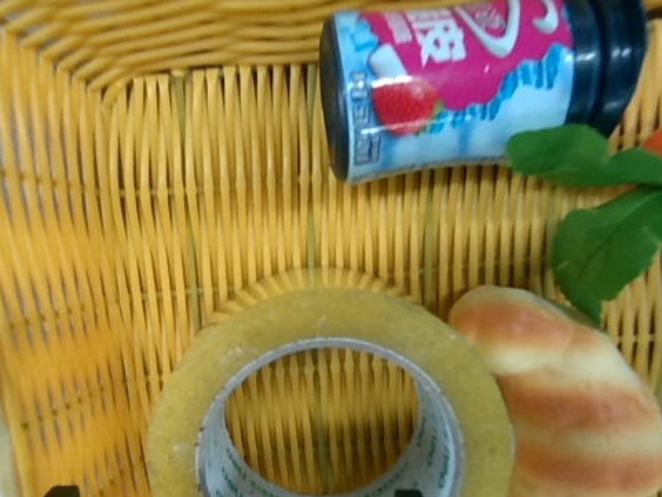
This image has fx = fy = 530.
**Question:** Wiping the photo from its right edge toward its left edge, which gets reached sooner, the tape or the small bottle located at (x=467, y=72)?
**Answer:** the small bottle

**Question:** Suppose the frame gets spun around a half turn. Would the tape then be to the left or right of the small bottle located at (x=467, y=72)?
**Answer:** right

